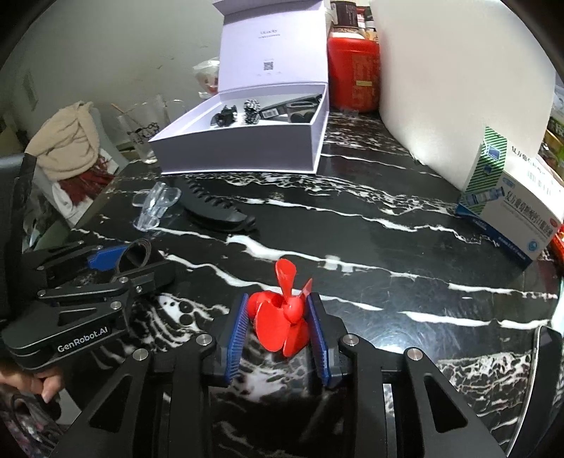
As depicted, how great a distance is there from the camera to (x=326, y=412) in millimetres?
94

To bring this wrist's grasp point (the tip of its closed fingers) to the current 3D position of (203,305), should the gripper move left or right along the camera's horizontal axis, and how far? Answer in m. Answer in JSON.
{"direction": "left", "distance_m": 0.056}

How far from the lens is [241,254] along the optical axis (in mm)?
173

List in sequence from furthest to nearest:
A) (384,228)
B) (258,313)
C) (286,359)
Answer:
(384,228), (286,359), (258,313)

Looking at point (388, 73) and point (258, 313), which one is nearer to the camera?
point (258, 313)

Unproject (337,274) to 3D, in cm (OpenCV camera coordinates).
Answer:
(4.2, 2.5, 15.0)

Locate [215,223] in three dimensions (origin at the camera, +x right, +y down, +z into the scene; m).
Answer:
(-0.055, -0.015, 0.186)

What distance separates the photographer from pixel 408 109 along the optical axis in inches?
8.37

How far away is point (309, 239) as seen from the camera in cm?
17.4

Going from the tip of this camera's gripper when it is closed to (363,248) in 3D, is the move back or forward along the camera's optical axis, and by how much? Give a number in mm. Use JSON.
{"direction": "forward", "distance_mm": 32}

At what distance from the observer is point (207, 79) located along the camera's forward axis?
0.365 metres

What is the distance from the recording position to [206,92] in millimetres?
390

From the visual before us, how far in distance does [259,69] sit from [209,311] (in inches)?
16.72

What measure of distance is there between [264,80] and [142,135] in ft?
0.805

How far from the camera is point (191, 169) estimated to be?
266 mm

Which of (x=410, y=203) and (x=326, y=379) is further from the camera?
(x=410, y=203)

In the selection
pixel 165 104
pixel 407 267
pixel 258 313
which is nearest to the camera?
pixel 258 313

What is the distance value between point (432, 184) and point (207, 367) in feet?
0.875

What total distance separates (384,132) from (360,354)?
33.8cm

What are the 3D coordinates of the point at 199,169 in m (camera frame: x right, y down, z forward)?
(-0.104, -0.094, 0.264)

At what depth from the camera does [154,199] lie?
208 mm

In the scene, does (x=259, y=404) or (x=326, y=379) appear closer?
(x=326, y=379)

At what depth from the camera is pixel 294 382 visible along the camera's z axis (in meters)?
0.109

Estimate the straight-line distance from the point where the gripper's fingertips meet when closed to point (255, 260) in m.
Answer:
0.047

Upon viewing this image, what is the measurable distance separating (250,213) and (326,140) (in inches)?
6.53

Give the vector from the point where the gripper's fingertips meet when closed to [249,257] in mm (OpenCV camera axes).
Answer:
(-24, -23, 41)
